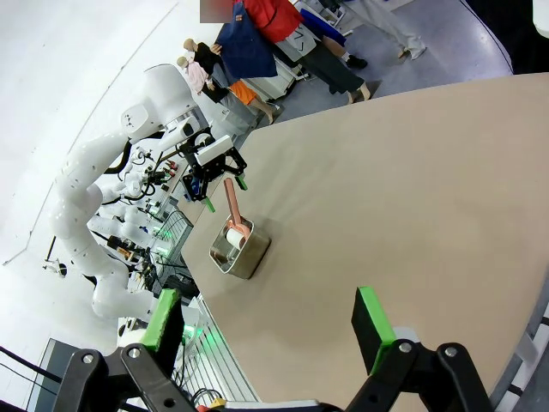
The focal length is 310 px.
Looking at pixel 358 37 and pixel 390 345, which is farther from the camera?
pixel 358 37

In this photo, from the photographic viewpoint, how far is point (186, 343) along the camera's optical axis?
3.400 feet

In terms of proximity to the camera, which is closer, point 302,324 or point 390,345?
point 390,345

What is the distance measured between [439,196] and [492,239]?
104mm

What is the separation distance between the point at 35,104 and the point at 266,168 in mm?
4509

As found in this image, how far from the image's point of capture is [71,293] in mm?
3715

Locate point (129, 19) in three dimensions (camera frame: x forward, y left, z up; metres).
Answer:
(3.783, 2.255, 2.997)

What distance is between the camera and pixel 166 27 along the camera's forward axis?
13.221ft

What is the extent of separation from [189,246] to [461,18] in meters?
2.53

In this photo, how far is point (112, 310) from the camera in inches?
34.85

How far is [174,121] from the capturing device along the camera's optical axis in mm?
587

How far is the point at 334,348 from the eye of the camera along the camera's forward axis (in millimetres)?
382

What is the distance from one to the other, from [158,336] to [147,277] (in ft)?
8.14

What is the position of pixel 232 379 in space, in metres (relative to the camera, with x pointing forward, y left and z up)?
(0.760, 0.119, -0.453)

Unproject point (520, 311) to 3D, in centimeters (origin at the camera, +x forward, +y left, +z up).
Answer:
(21.6, -22.8, -9.1)

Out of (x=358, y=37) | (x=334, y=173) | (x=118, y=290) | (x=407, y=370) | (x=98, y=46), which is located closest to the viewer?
(x=407, y=370)

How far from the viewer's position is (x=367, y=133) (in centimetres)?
57.8

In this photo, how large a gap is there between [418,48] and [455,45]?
1.210ft

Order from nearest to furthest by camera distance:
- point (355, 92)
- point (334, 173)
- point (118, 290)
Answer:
point (334, 173) → point (118, 290) → point (355, 92)

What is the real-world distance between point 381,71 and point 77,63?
4138mm

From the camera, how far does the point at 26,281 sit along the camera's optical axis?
3246mm

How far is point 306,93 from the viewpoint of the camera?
3704 millimetres

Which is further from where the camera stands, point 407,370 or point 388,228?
point 388,228
